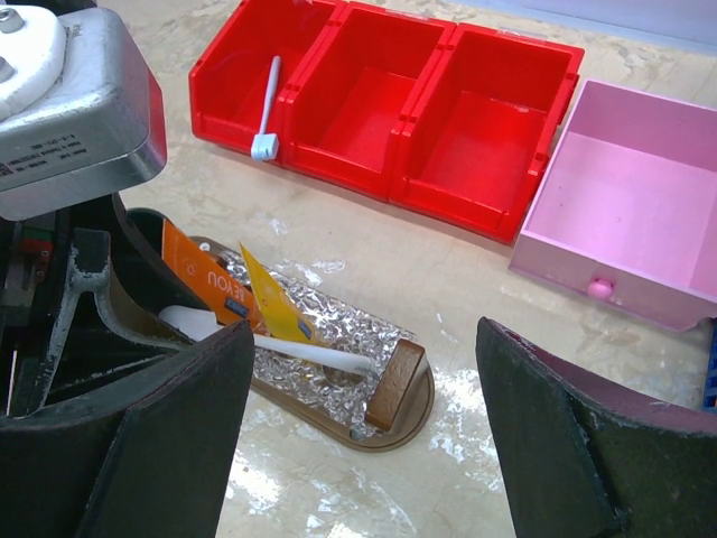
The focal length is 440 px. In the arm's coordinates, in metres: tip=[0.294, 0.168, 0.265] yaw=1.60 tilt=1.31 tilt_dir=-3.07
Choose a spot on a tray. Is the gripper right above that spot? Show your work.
Tray: pixel (424, 406)
Where the gripper would land: (402, 397)
Error right in the picture ≈ 0.010 m
Error up in the picture ≈ 0.005 m (measured in the arm's xy plane; from this camera angle, the point appears below the landing spot)
Picture right, in the arm's axes = (cos(yaw), sin(yaw)) = (cos(1.60), sin(1.60)) = (-0.029, 1.000)
Picture up, in the arm's axes = (-sin(yaw), cos(yaw)) = (-1.000, -0.029)
Move = error right · picture right + error up · picture up = 0.010 · (-0.029, 1.000) + 0.005 · (-1.000, -0.029) = (-0.005, 0.010) m
Target = tip + move = (0.294, 0.168) + (-0.005, 0.010) = (0.289, 0.178) m
Distance to move = √((-0.005)² + 0.010²) = 0.011 m
Lined up (within 0.02 m)? 0.011 < 0.02, so yes
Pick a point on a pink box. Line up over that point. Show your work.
Pink box: pixel (633, 191)
Where the gripper would land: (402, 397)
Error right in the picture ≈ 0.217 m
Error up in the picture ≈ 0.199 m
Picture right, in the arm's axes = (cos(yaw), sin(yaw)) = (cos(1.60), sin(1.60)) = (-0.029, 1.000)
Picture up, in the arm's axes = (-sin(yaw), cos(yaw)) = (-1.000, -0.029)
Move = error right · picture right + error up · picture up = 0.217 · (-0.029, 1.000) + 0.199 · (-1.000, -0.029) = (-0.205, 0.211) m
Target = tip + move = (0.294, 0.168) + (-0.205, 0.211) = (0.089, 0.379) m
Distance to move = √((-0.205)² + 0.211²) = 0.294 m
Lined up already (within 0.02 m)? 0.294 ≥ 0.02, so no
